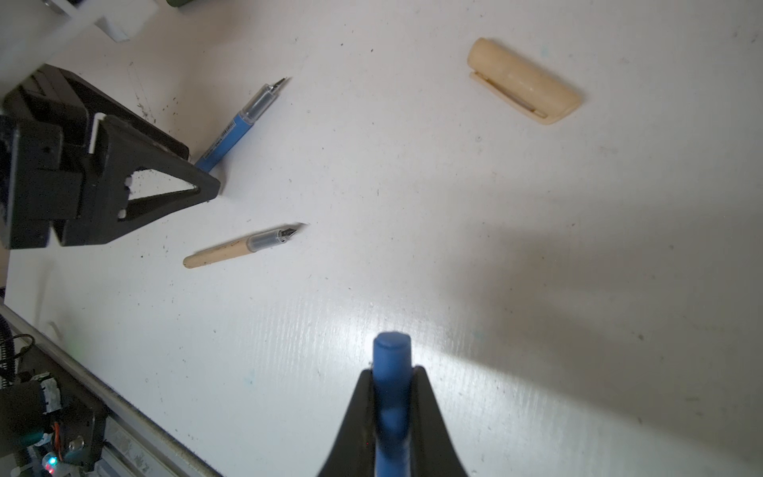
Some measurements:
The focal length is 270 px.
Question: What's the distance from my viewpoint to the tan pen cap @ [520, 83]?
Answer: Around 13.1 centimeters.

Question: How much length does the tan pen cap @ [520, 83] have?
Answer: 5.6 centimeters end to end.

